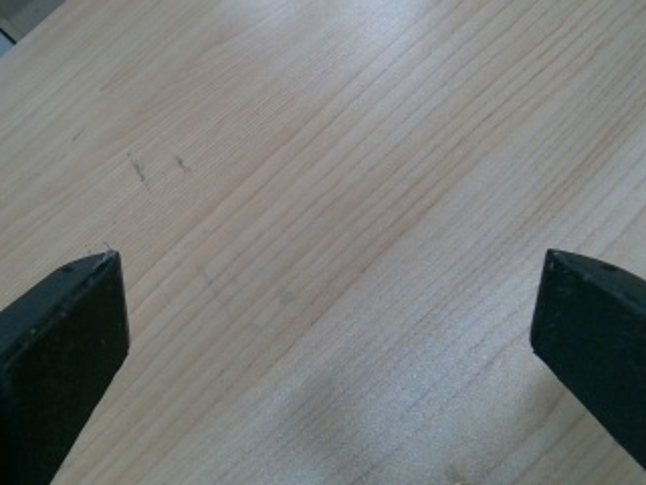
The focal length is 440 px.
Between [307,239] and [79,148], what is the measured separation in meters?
0.18

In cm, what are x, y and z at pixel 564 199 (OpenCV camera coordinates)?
(7.6, -1.4, 14.6)

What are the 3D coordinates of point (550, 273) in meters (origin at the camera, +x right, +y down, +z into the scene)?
(0.041, 0.006, 0.085)

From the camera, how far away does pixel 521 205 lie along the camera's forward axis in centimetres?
15.0

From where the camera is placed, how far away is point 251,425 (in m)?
0.14

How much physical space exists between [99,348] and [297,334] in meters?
0.08

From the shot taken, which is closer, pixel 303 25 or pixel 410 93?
pixel 410 93

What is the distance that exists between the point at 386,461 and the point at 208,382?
0.07 metres

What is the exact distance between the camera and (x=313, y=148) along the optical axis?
192mm

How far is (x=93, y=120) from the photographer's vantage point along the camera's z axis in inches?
10.45

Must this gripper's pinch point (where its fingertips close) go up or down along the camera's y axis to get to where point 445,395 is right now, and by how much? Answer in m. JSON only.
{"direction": "down", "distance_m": 0.036}

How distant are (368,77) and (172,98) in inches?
4.61

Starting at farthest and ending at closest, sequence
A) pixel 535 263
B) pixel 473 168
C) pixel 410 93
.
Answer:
pixel 410 93 → pixel 473 168 → pixel 535 263

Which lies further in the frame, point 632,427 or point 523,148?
point 523,148

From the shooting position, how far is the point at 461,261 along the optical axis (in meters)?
0.15

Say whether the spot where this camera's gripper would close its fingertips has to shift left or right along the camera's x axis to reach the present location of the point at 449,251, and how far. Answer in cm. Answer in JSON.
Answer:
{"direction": "right", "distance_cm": 4.3}

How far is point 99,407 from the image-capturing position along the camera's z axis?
163 millimetres

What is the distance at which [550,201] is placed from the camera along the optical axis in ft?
0.48

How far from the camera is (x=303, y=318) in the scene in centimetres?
15.5

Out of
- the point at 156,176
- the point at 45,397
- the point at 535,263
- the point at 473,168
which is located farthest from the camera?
the point at 156,176

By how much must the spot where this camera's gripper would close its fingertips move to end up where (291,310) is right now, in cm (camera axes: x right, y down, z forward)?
(-1.0, 1.7, 4.4)

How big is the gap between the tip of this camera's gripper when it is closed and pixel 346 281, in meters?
0.04

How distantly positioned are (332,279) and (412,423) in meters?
0.05

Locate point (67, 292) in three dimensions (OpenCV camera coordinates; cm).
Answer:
(-4.6, 0.9, 7.4)

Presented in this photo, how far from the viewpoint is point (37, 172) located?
25.8 cm

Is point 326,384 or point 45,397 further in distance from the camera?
point 326,384
